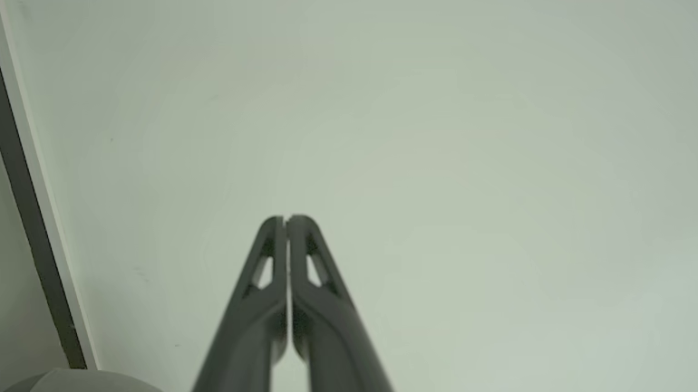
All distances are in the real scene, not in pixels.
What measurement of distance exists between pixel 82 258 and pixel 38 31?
425 millimetres

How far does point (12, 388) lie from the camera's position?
62.2 cm

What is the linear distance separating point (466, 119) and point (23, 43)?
27.74 inches

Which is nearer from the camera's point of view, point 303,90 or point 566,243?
point 303,90

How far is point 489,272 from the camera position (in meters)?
0.906

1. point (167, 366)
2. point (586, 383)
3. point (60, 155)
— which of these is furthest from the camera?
point (586, 383)

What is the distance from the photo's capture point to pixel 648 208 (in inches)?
34.18

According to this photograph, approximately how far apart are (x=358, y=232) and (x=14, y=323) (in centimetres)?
65.4

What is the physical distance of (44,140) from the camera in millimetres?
673

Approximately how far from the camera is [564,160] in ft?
2.643

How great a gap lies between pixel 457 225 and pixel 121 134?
2.005 ft

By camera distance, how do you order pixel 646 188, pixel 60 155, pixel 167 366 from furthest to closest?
pixel 167 366, pixel 646 188, pixel 60 155

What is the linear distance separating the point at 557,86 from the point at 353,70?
1.050 feet

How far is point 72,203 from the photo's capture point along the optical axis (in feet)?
2.400

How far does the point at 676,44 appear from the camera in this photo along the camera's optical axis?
2.398ft

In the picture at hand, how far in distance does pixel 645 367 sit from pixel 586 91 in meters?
0.695

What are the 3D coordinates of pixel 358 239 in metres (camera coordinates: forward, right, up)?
(0.837, 0.016, -0.081)

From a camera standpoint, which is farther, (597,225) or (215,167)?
(597,225)

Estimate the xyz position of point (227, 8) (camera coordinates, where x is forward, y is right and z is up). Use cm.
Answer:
(61.8, -17.5, 27.2)

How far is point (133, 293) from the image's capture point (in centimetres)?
84.2

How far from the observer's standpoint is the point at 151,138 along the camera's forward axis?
0.695 metres

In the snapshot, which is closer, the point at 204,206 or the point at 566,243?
the point at 204,206

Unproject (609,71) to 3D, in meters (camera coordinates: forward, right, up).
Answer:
(0.740, 0.397, 0.192)
